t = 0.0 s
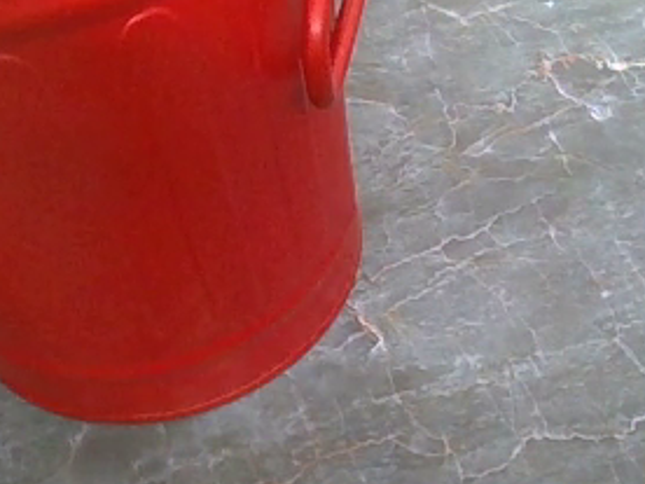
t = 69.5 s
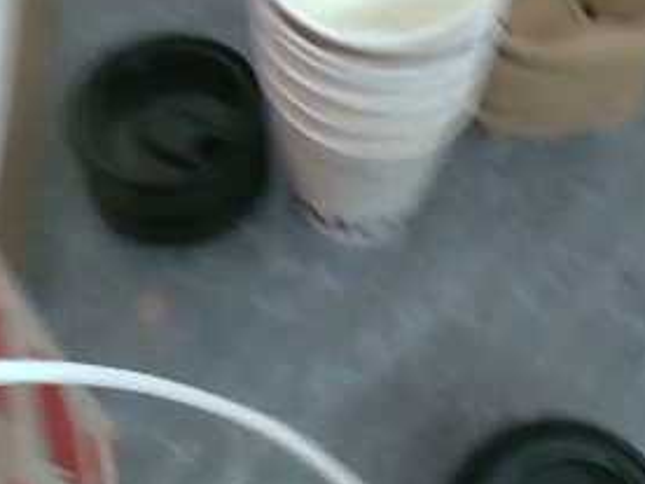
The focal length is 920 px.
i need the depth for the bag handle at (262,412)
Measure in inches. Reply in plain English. I'd say 16.6 in.
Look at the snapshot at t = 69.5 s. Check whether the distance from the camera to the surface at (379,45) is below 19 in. yes
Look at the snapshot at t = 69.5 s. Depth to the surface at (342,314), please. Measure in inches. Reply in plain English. 17.5 in from the camera.
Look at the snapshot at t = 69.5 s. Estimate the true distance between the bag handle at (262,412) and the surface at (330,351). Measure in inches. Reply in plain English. I'd say 1.7 in.
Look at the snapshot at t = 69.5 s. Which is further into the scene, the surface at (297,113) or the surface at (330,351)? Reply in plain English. The surface at (330,351) is deeper.
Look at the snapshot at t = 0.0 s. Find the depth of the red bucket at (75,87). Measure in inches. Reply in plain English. Estimated at 4.8 in.
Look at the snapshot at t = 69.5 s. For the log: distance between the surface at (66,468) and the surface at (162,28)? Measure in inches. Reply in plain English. The distance is about 11.6 in.
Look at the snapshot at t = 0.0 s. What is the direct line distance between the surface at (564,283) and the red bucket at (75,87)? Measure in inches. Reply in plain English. ~4.6 in
